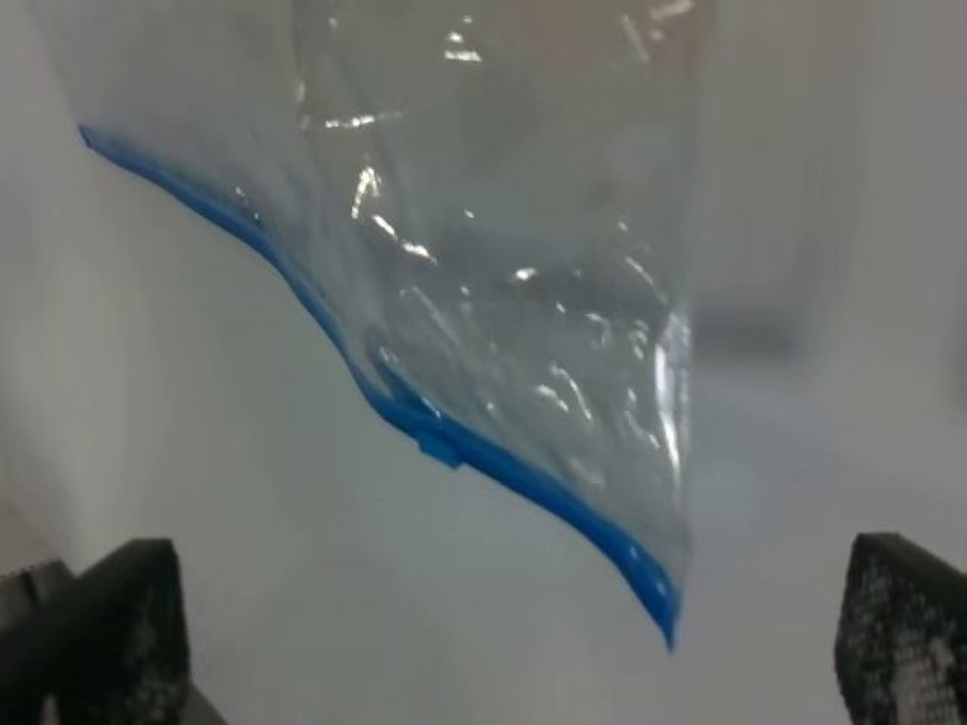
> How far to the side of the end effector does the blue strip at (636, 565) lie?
3.2 centimetres to the right
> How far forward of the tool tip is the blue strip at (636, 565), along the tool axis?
~6.8 centimetres
